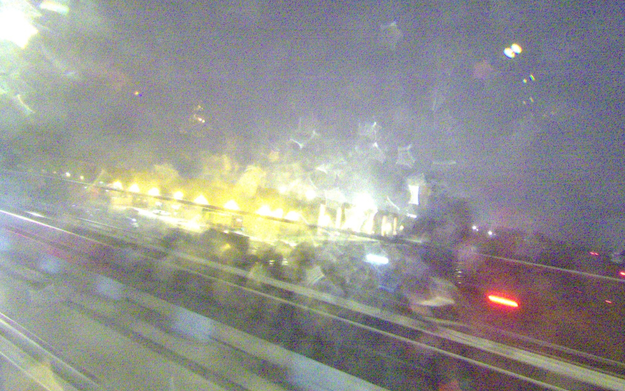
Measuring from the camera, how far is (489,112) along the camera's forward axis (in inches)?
141

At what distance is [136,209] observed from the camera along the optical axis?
8.10 m

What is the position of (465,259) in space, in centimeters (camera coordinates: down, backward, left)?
(62, -363, -153)

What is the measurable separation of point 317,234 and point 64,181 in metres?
7.44

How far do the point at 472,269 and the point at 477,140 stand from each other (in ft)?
4.21

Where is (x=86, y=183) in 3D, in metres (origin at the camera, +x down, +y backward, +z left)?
(-0.28, -8.95, 5.52)

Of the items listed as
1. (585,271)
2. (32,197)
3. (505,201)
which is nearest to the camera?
(505,201)

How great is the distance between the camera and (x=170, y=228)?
7.56m

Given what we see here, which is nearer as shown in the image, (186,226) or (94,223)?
(186,226)

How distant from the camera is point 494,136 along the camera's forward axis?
362 cm

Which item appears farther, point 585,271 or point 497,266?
point 585,271

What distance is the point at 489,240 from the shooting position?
3548 millimetres

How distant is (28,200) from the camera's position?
33.5ft

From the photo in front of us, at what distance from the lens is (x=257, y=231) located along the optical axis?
6.44 meters

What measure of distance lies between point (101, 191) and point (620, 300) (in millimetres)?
9841

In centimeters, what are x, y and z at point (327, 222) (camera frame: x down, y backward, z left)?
(41, -572, -25)

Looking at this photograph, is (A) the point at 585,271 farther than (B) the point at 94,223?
No

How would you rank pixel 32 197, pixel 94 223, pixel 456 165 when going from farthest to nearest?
1. pixel 32 197
2. pixel 94 223
3. pixel 456 165

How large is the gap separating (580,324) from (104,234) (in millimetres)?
61054

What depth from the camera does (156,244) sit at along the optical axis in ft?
25.7

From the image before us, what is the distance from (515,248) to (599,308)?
1338mm

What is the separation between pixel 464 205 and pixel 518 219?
0.50 meters

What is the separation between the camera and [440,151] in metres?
3.81
